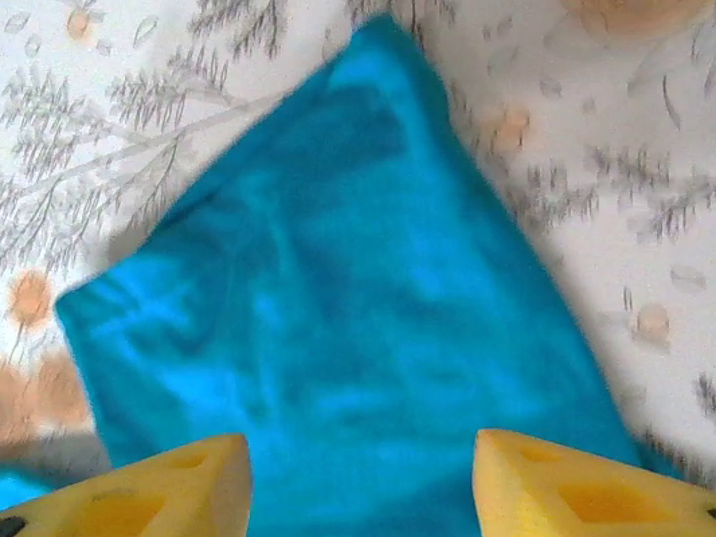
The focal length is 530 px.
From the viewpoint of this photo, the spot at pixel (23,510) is 7 cm away.
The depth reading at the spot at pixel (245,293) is 17 cm.
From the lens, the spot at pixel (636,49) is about 13 cm away.
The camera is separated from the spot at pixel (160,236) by 17 cm.
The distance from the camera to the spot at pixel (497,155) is 15 cm.
